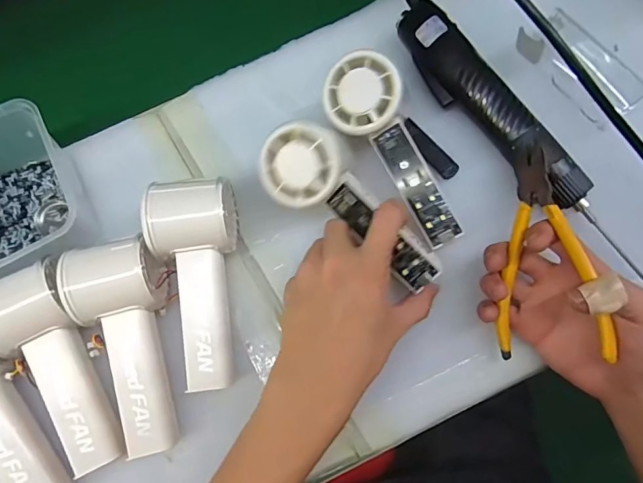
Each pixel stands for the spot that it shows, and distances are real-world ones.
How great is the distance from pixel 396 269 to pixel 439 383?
91mm

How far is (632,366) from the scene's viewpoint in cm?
27.3

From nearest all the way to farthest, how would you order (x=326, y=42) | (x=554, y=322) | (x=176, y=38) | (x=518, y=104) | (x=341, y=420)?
(x=341, y=420) → (x=554, y=322) → (x=518, y=104) → (x=326, y=42) → (x=176, y=38)

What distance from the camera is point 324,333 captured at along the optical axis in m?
0.257

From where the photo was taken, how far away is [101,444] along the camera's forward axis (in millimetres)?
301

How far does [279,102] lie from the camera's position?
0.375 meters

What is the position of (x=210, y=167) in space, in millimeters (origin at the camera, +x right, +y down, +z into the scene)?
(-93, -62, 367)

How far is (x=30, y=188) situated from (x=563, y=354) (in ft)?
1.393

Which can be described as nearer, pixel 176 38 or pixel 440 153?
pixel 440 153

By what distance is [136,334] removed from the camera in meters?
0.305

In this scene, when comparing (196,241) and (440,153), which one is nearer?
(196,241)

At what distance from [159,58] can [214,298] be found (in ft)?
3.047

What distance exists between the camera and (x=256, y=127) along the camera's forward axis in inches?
14.61

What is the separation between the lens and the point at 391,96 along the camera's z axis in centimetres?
30.4

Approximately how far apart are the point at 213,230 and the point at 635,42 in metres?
0.378

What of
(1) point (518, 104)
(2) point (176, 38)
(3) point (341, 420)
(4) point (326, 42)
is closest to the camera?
(3) point (341, 420)

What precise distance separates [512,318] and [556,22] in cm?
24.1

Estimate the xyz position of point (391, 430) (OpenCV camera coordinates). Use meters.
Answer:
(0.051, 0.137, 0.320)

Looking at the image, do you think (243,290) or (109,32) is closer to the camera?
(243,290)

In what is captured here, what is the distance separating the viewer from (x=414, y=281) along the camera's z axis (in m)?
0.315

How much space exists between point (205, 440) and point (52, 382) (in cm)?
11.2

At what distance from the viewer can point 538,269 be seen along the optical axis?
1.023 feet

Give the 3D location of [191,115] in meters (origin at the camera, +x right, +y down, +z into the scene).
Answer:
(-0.113, -0.109, 0.381)
